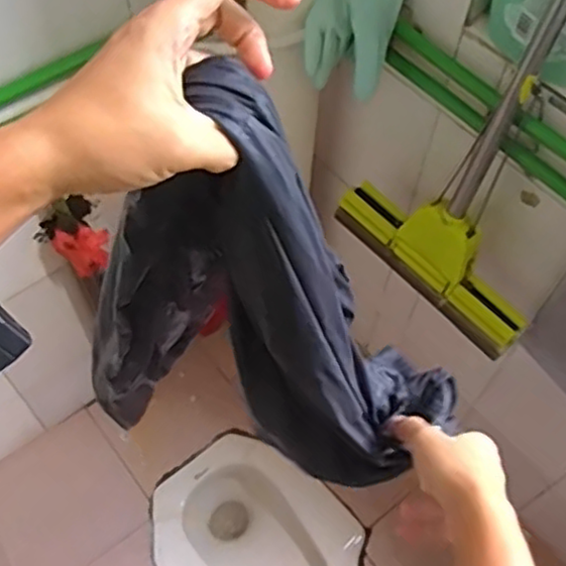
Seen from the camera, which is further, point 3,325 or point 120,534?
point 120,534

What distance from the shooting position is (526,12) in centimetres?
78.0

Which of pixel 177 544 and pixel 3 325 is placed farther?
pixel 177 544

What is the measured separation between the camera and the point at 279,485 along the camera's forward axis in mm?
1623

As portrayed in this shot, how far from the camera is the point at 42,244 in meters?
1.11

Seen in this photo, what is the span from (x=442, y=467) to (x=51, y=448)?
1.24 metres

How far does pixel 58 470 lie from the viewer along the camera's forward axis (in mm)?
1509

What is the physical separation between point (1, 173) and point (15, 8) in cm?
59.2

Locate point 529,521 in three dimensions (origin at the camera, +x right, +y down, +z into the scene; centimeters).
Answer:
(49.3, 47.8, 140.6)

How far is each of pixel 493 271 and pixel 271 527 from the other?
84.4 centimetres

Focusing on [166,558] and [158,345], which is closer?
[158,345]

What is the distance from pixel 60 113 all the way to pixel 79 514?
1.32 metres

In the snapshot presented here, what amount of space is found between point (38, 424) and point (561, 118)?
1.22m

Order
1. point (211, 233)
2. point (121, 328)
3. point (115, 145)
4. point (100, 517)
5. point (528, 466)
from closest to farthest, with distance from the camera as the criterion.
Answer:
point (115, 145)
point (211, 233)
point (121, 328)
point (528, 466)
point (100, 517)

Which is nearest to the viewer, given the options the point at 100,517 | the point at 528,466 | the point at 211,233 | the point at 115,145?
the point at 115,145

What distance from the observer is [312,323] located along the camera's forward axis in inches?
17.64

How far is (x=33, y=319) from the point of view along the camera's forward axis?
4.103ft

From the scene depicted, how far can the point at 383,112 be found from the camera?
3.639ft

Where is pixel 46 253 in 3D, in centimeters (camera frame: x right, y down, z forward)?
(-38.7, -4.8, 112.4)

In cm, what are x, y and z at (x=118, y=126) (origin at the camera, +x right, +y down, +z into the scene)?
(-7.8, -7.4, 32.5)

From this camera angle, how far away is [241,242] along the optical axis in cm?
42.8

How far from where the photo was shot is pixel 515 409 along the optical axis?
1.29 m

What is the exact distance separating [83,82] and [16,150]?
0.155 ft
